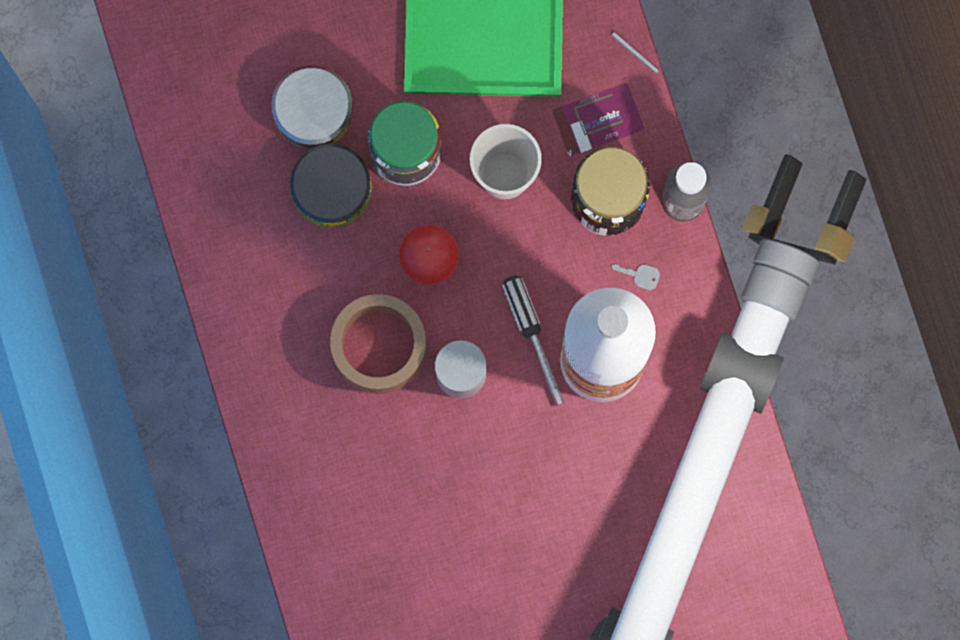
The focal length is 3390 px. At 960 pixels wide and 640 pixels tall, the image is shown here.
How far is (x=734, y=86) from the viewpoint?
450.6 cm

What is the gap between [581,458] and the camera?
356.6 cm

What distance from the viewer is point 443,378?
350.9 cm

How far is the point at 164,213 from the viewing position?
360.2 cm

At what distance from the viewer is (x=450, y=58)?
3.62 metres

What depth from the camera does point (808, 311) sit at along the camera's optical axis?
14.652 feet

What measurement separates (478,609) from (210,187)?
20.88 inches

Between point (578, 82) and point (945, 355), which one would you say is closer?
point (578, 82)

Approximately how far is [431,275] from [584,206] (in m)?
0.18

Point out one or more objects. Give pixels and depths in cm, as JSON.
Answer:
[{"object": "cylinder", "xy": [460, 369], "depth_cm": 351.0}, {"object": "bottle", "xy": [606, 344], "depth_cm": 330.1}]

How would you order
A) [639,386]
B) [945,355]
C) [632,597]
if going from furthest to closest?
[945,355] → [639,386] → [632,597]

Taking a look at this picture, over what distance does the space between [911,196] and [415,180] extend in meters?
0.88

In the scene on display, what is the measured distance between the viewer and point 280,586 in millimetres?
3549

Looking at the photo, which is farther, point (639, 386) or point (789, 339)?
point (789, 339)

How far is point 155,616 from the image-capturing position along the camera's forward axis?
3.82 meters

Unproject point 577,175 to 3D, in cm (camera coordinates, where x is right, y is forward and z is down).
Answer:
(10.0, 349.7, -14.9)

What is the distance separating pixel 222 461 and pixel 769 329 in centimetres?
118.9

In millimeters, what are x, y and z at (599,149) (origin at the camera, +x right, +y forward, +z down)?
(123, 3500, -176)
